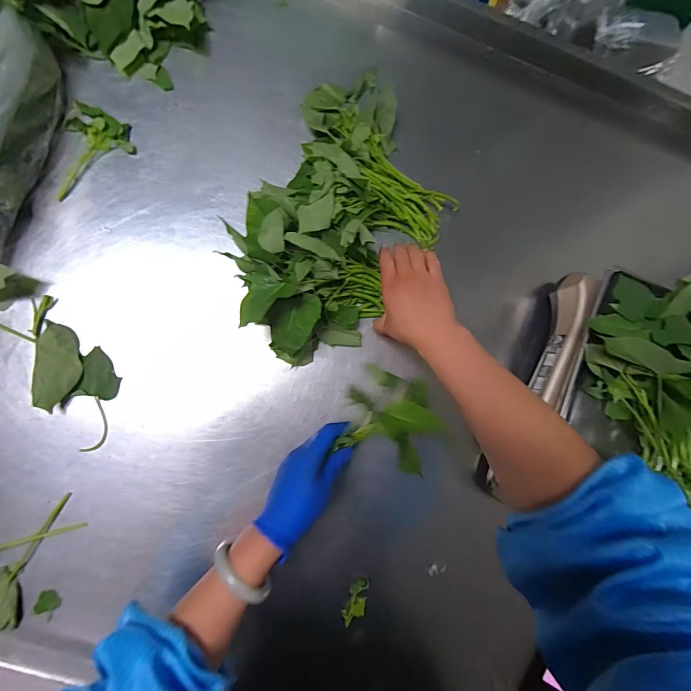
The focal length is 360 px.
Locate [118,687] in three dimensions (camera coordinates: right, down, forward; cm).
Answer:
(-18.0, 27.1, 28.8)

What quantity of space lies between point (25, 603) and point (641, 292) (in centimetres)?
83.2

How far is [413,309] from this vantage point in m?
0.409

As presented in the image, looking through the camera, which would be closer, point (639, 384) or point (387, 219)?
point (639, 384)

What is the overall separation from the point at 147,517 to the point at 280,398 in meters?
0.231

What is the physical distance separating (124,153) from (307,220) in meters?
0.290

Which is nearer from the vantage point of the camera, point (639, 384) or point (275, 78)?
point (639, 384)

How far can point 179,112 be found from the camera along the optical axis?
51.7cm

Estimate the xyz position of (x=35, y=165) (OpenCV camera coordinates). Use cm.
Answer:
(-41.4, -24.0, 47.7)

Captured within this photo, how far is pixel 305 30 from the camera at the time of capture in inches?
21.47

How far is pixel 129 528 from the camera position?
18.61 inches

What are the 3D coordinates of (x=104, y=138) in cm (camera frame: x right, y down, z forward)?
(-33.4, -28.8, 49.6)

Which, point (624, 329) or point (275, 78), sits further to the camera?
point (275, 78)

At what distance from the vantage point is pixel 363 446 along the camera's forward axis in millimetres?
536

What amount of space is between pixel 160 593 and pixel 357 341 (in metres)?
0.422

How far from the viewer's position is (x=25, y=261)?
0.485 metres

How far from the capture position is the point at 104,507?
0.466 metres

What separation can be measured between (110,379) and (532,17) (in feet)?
4.804

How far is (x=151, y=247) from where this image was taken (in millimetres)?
506

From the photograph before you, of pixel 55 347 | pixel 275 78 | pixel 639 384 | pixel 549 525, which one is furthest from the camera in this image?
pixel 275 78

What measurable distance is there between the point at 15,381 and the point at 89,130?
0.353 m

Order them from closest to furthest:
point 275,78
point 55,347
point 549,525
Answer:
1. point 549,525
2. point 55,347
3. point 275,78

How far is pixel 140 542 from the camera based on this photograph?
0.474 meters
